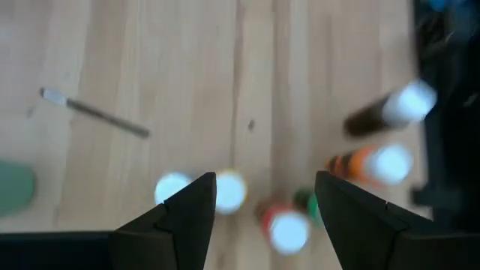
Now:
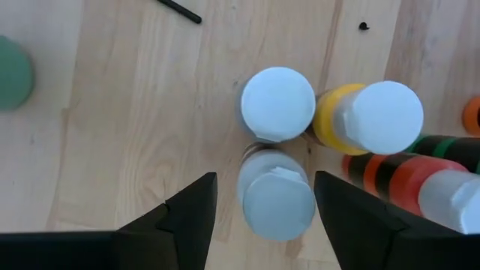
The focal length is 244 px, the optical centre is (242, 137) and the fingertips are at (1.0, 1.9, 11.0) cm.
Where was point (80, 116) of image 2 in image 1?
[68, 209]
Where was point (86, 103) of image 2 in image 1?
[72, 199]
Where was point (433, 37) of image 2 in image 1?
[295, 126]
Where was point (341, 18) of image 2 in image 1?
[237, 119]
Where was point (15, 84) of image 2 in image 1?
[23, 193]
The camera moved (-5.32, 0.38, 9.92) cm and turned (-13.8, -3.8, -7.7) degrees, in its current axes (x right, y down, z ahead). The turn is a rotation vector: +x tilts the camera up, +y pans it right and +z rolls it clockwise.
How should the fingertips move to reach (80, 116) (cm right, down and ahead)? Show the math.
Same point in image 1: (68, 209)
Lens distortion: small, but the shift is too small to rely on once the turn is undone
Depth by eye ≈ 18.5 cm
Right of the camera = (x - centre x) * depth / focal length = (80 - 242) * 18.5 / 244 = -12.3 cm
Down from the camera = (y - centre y) * depth / focal length = (116 - 137) * 18.5 / 244 = -1.6 cm
Offset = (right, down, depth) - fingertips = (-12.3, -1.6, 18.5) - (1.0, 1.9, 11.0) = (-13.3, -3.5, 7.5) cm
Between the fingers? no
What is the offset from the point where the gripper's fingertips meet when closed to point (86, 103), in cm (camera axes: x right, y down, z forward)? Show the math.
Same point in image 1: (72, 199)
Lens distortion: small, but the shift is too small to rely on once the turn is undone
Depth by eye ≈ 18.5 cm
Right of the camera = (x - centre x) * depth / focal length = (86 - 242) * 18.5 / 244 = -11.8 cm
Down from the camera = (y - centre y) * depth / focal length = (103 - 137) * 18.5 / 244 = -2.6 cm
Offset = (right, down, depth) - fingertips = (-11.8, -2.6, 18.5) - (1.0, 1.9, 11.0) = (-12.8, -4.5, 7.5) cm
Between the fingers? no
